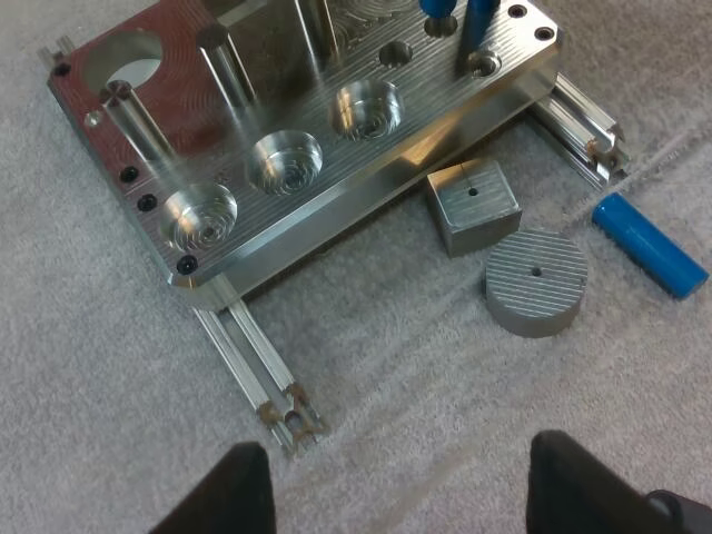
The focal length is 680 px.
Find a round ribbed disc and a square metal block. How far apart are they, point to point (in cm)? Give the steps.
Round ribbed disc: pixel (535, 280), depth ≈ 33.4 cm
Square metal block: pixel (474, 203), depth ≈ 35.7 cm
Gap across the image ≈ 4.9 cm
Depth gap = 35.7 − 33.4 = 2.3 cm
Total distance = √(gap across the image² + depth gap²) = √(4.9² + 2.3²) = 5.4 cm
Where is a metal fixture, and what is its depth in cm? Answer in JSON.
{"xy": [300, 144], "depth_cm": 35.6}
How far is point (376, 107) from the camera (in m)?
0.365
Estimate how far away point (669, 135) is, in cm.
39.2
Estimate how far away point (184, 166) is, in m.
0.357
